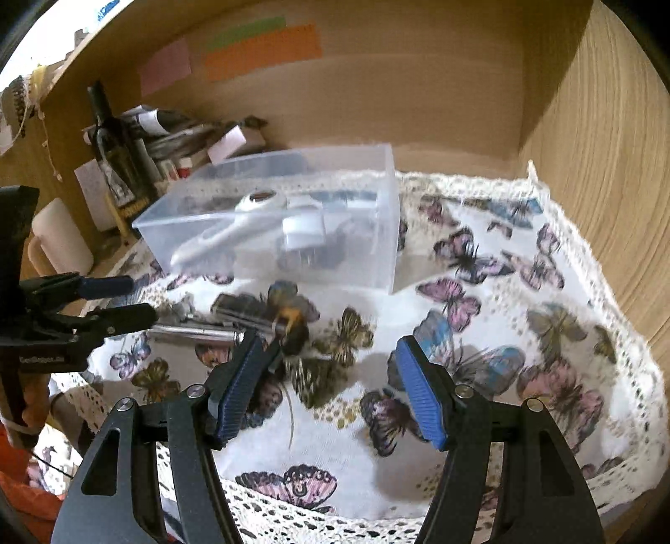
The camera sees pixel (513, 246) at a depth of 22 cm.
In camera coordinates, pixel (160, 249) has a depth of 23 cm.
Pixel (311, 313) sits 20 cm from the camera.
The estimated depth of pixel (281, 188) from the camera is 36 cm.
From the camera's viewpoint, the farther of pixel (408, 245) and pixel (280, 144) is pixel (280, 144).
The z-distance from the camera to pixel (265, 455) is 12 cm.
